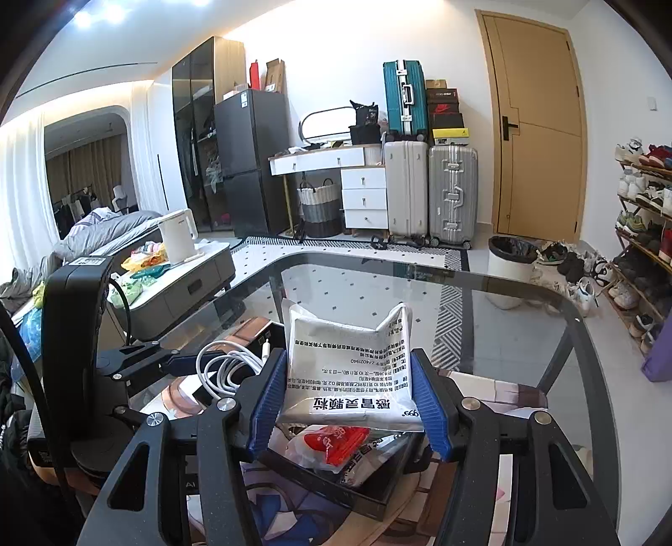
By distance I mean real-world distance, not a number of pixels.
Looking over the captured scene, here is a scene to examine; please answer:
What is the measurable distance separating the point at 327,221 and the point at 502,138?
1665 millimetres

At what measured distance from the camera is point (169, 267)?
0.948 m

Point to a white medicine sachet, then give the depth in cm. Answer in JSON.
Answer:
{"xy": [349, 370], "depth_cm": 11.9}

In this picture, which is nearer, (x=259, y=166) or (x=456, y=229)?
(x=456, y=229)

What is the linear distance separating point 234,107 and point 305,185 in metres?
1.036

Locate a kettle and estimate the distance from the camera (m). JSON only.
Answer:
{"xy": [179, 240], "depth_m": 0.952}

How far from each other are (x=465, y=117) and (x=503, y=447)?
230.0 cm

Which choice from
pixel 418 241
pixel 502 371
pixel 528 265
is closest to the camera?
pixel 502 371

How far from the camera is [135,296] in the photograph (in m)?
0.708

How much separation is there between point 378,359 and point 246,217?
2.483 metres

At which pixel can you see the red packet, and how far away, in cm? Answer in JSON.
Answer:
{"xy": [336, 441], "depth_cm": 14.3}

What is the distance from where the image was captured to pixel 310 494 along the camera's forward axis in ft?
0.550

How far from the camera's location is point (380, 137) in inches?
64.98

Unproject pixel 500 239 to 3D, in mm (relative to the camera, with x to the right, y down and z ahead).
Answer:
(743, -252, 1088)

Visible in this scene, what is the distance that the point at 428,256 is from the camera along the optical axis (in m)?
1.640

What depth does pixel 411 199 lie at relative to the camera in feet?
5.578

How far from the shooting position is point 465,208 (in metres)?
1.562

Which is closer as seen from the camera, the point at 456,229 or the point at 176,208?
the point at 456,229

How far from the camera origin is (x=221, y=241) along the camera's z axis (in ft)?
7.832

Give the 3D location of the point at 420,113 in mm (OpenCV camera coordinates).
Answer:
(490, -1215, 1406)
